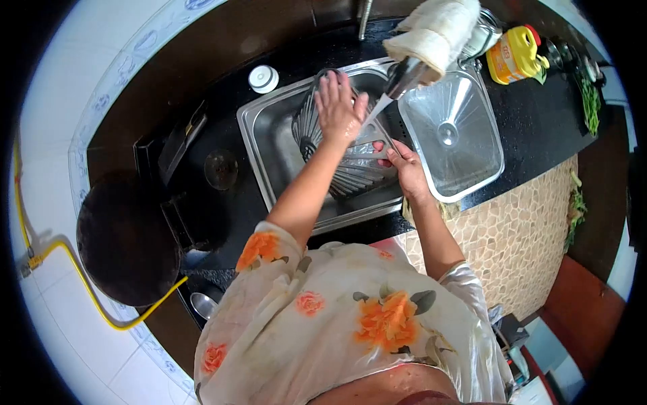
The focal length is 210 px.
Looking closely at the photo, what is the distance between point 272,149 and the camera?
666 millimetres

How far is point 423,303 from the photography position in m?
0.217

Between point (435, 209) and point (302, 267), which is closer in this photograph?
point (302, 267)

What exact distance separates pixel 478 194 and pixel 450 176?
116 millimetres

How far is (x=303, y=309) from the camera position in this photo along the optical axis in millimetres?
204

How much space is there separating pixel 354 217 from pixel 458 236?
1.123 metres

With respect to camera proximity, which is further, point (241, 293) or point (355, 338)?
point (241, 293)

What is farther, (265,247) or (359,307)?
(265,247)

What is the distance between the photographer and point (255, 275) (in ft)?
0.788

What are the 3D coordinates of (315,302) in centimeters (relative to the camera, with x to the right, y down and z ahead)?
(-1.3, 11.5, 21.4)

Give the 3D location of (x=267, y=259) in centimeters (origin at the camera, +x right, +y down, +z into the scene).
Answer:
(-8.1, 8.1, 26.9)

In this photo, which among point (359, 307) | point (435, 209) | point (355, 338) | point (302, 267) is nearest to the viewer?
point (355, 338)

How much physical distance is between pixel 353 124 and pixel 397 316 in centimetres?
33.9

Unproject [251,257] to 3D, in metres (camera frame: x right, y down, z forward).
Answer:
(-0.108, 0.083, 0.279)

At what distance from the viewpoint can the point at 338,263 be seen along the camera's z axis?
0.299m

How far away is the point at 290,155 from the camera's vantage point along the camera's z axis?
69.9 centimetres

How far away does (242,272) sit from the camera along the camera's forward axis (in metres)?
0.251

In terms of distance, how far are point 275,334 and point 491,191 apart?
2.244 feet

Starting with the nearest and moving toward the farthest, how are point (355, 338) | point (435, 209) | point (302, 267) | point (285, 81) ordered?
point (355, 338) → point (302, 267) → point (435, 209) → point (285, 81)

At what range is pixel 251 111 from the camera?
20.16 inches

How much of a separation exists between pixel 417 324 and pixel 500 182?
0.580 m

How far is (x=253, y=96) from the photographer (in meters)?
0.506

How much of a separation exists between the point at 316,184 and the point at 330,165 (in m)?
0.046
